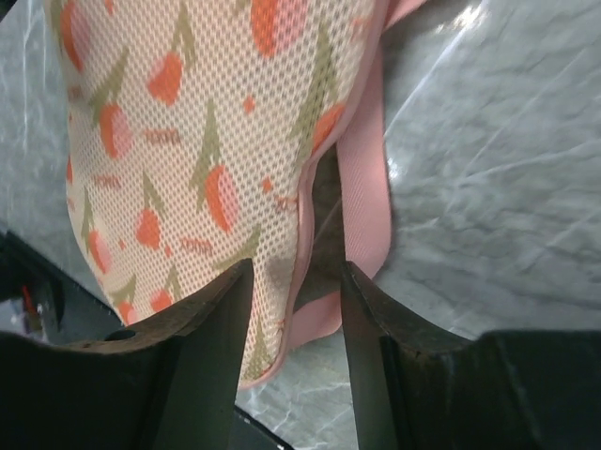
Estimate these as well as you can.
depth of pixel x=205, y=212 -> I'd estimate 169 mm.
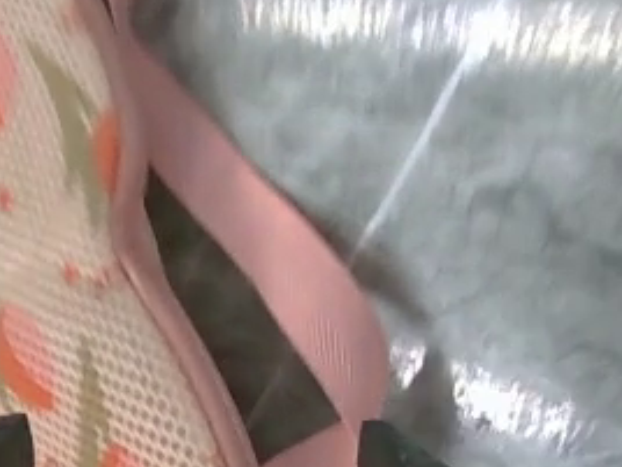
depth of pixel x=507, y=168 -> I'd estimate 207 mm.
